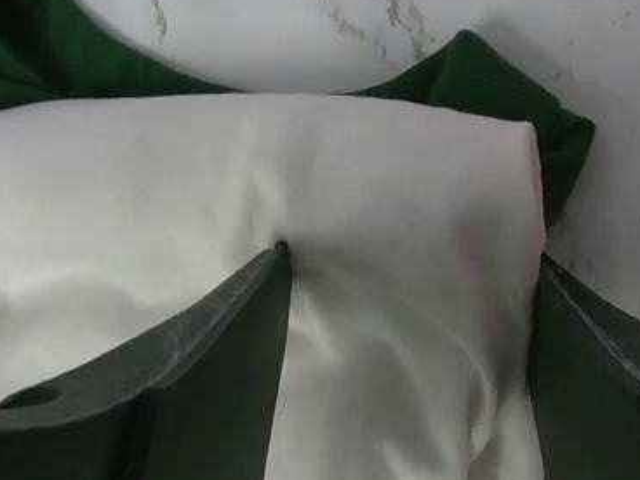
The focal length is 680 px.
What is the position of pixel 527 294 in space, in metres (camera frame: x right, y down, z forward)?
(0.039, 0.010, 0.125)

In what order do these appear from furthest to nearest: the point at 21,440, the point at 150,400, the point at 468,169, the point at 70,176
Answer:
the point at 70,176 → the point at 468,169 → the point at 150,400 → the point at 21,440

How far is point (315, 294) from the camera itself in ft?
0.49

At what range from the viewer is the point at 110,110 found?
0.19 meters

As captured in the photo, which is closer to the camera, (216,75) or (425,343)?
(425,343)

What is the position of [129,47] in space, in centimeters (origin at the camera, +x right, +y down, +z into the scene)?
(-5.7, -5.9, 21.0)

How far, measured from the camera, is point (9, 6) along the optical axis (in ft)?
0.74

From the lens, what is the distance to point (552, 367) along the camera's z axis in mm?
115

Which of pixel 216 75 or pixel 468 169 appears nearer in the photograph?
pixel 468 169

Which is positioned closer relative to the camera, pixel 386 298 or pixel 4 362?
pixel 386 298

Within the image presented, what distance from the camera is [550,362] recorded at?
0.12 meters

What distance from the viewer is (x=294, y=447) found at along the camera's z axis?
0.15 metres

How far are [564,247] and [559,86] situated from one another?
0.04 meters

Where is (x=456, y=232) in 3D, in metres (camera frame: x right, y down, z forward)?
(0.026, -0.001, 0.125)

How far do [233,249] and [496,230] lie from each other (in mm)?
63

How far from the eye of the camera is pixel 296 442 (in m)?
0.15

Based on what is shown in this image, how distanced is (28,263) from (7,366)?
3.8 centimetres

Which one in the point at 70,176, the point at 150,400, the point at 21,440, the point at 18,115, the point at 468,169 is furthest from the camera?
the point at 18,115

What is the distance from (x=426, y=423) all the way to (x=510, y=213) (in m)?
0.05

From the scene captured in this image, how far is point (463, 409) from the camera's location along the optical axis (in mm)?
132

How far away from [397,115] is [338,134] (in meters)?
0.01

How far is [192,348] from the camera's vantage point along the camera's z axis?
0.318 ft
